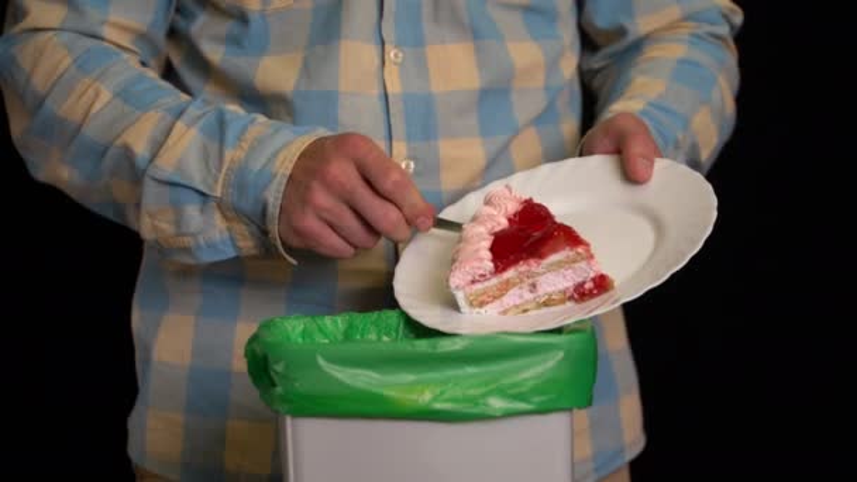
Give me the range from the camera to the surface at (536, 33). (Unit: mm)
1893 millimeters

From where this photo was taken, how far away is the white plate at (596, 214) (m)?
1.780 meters

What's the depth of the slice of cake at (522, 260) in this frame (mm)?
1719 millimeters

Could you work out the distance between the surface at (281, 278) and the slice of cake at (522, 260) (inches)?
9.2 inches

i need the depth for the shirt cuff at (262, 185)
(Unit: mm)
1702 millimeters

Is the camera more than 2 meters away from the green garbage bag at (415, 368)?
No

